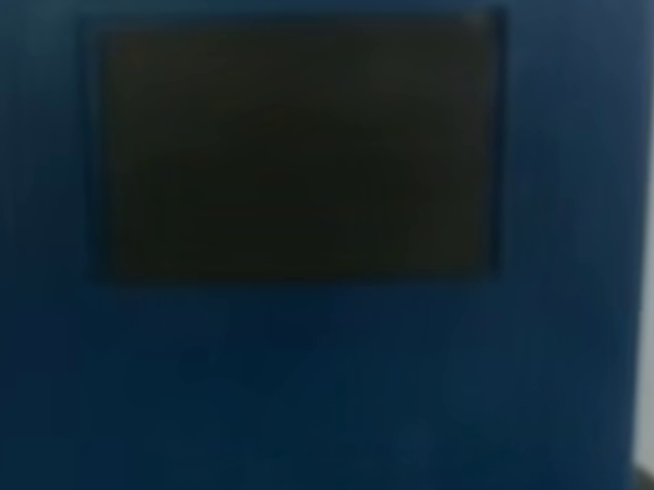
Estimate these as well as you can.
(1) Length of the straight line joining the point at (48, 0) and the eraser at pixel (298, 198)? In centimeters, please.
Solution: Straight line: 2.2 centimeters.
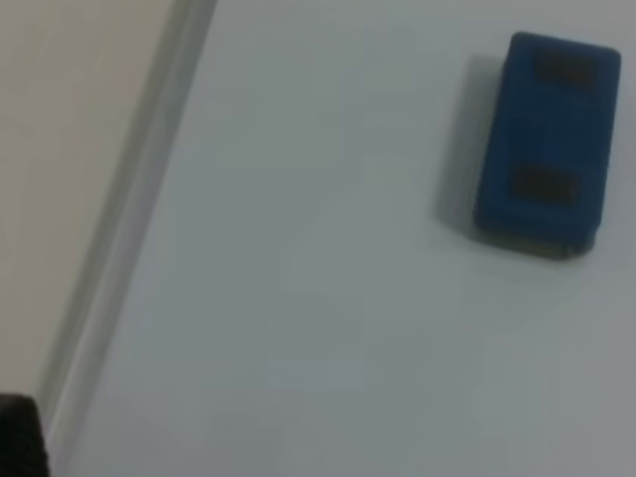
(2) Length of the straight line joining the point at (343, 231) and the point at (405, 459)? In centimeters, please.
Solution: Straight line: 10.5 centimeters.
